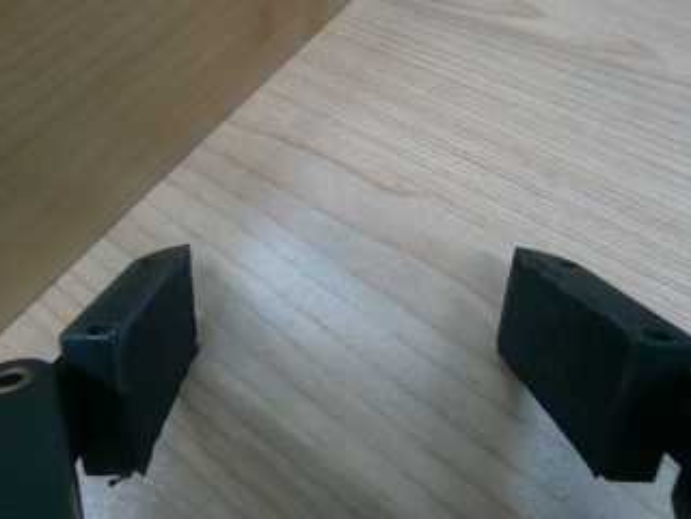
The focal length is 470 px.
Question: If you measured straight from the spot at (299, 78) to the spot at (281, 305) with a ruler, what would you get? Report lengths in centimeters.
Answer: Looks like 7.6cm.

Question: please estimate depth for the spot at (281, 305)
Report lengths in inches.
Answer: About 4.2in from the camera.

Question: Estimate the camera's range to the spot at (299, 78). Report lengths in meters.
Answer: Roughly 0.144m from the viewpoint.

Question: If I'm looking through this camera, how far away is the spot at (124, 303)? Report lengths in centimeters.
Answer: Maybe 6.5cm.

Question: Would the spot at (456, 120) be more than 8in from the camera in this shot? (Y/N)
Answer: N

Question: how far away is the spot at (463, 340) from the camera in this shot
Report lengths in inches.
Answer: 4.2in, roughly.

